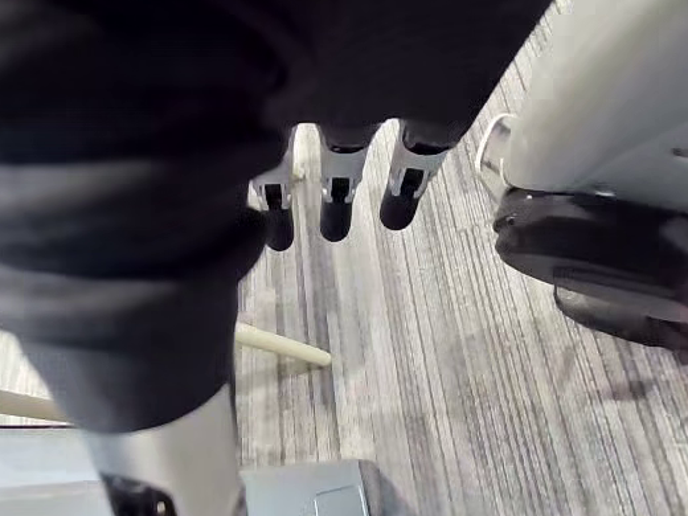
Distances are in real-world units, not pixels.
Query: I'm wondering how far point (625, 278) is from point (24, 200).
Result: 0.256 m
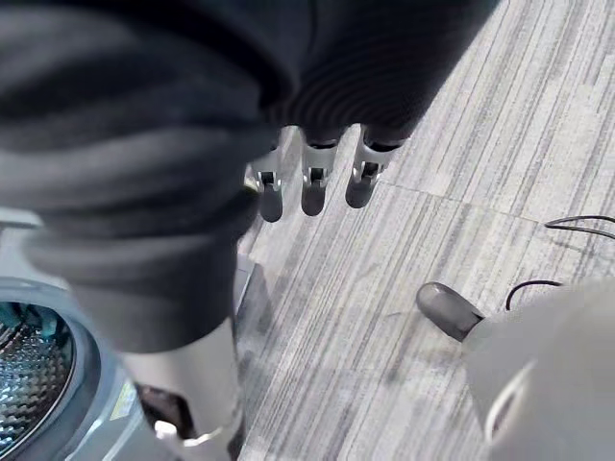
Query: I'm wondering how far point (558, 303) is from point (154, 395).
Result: 0.305 m
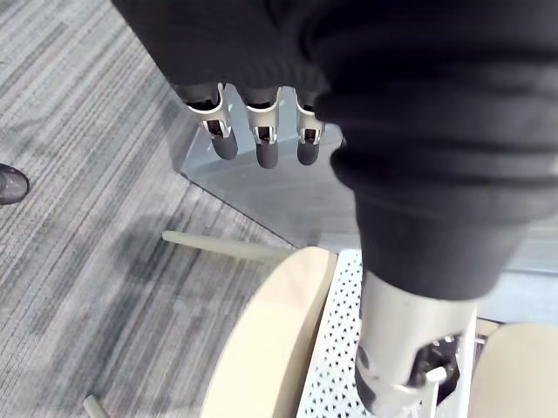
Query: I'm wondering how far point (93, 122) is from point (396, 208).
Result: 0.640 m
